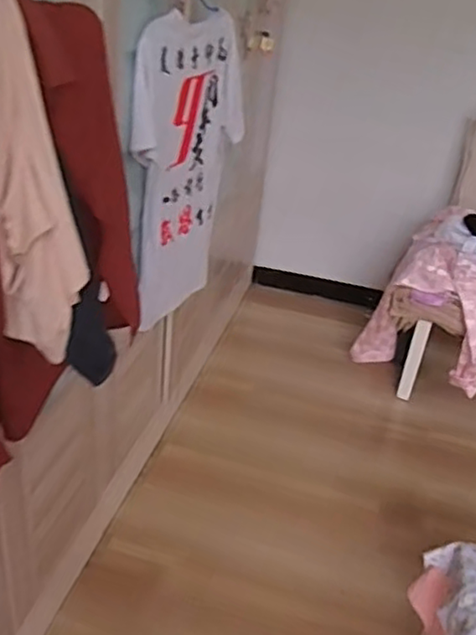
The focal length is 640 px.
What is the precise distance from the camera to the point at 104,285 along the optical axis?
1.056 metres

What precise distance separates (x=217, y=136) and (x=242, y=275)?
105.3cm

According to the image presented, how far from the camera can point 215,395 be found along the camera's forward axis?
7.625 feet

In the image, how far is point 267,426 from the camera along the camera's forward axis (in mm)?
2323

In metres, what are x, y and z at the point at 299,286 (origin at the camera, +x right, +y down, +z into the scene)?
(0.253, -0.126, 2.665)

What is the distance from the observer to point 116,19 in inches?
42.82

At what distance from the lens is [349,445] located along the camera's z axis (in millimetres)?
2258

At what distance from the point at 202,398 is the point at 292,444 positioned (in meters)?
0.362

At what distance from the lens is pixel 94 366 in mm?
900

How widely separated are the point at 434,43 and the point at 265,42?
2.585 ft

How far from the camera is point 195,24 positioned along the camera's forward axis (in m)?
1.322

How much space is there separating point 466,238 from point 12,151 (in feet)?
4.911

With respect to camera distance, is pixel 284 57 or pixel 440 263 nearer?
pixel 440 263

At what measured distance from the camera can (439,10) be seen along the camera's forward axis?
2.353 metres

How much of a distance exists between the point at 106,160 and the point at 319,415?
1.545 m

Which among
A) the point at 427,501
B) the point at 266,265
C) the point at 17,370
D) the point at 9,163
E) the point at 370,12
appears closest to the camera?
the point at 9,163

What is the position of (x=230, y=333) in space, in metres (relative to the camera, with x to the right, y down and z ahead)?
(-0.029, 0.064, 2.503)

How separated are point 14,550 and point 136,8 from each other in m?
0.989

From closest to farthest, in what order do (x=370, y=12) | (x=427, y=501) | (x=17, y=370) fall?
(x=17, y=370)
(x=427, y=501)
(x=370, y=12)

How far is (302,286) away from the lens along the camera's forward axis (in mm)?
2667

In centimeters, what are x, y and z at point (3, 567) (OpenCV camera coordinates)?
(-40.6, 43.4, 110.3)

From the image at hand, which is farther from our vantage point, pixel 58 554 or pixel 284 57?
pixel 284 57

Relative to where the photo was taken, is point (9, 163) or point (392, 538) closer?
point (9, 163)
